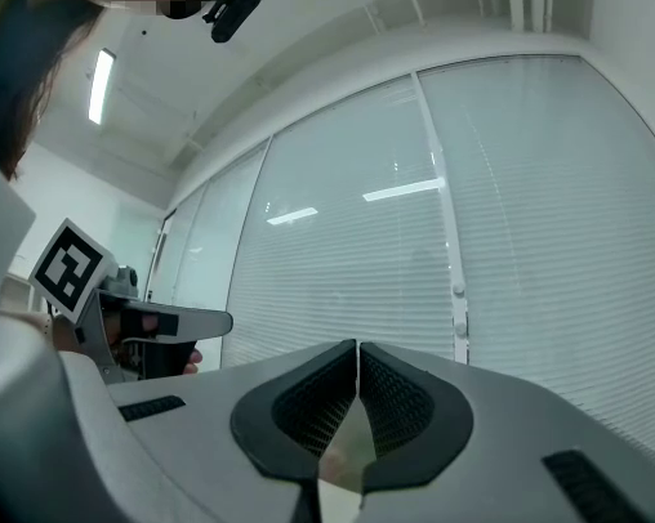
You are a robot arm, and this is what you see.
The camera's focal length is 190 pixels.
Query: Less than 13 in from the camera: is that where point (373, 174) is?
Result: no
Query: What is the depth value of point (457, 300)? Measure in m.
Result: Maybe 0.438 m.
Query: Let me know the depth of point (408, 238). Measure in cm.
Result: The camera is 57.7 cm from point (408, 238).
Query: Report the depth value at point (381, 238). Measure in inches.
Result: 24.8 in.
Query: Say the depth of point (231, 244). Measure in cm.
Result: It's about 112.5 cm away.
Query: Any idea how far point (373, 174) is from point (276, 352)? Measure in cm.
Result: roughly 80.3 cm
